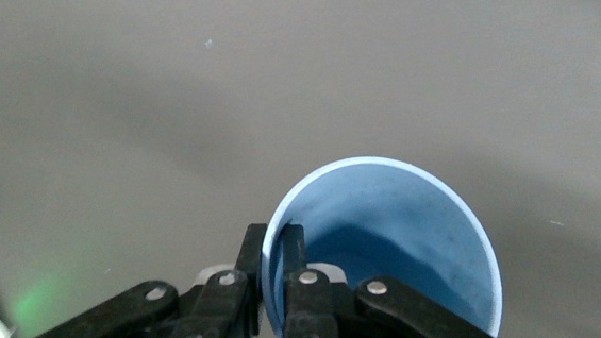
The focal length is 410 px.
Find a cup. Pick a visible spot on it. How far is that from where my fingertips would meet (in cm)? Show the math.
Where the fingertips would meet: pixel (277, 266), depth ≈ 16.4 cm
Cup: pixel (385, 250), depth ≈ 21.1 cm
Forward = object depth − fingertip depth = 21.1 − 16.4 = 4.7 cm
Right of the fingertips ≈ 5.3 cm
Down from the fingertips ≈ 0.9 cm
Total distance = √(forward² + right² + down²) = √(4.7² + 5.3² + 0.9²) = 7.1 cm
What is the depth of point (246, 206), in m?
0.513
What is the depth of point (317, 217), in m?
0.192
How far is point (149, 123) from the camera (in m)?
0.506
